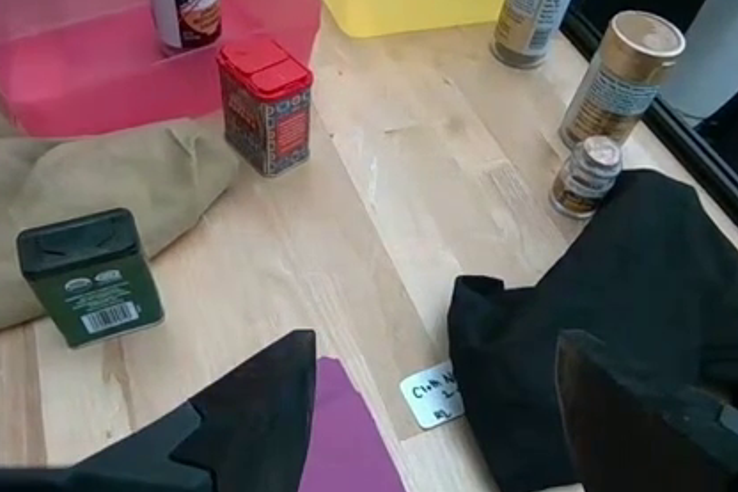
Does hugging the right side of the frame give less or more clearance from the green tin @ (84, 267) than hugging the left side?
more
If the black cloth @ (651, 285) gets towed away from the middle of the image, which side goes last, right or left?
left
